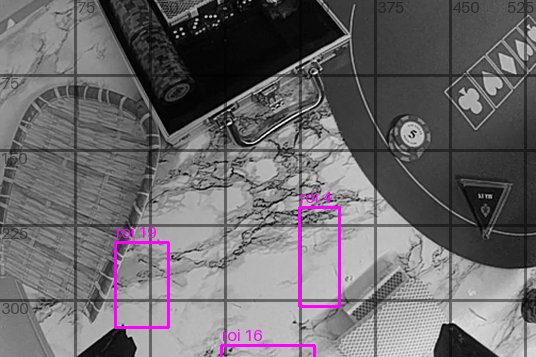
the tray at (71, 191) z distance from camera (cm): 31.9
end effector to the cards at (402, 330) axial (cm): 13.2
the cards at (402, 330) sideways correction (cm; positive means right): +10.4
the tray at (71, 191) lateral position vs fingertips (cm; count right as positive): -21.1
